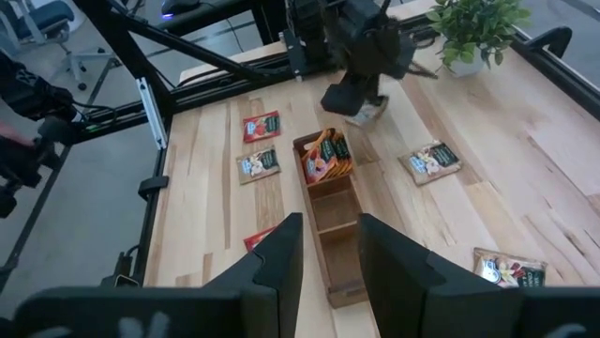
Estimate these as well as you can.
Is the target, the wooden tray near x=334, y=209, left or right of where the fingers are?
right
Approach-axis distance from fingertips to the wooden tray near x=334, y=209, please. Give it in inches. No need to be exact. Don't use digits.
twelve inches
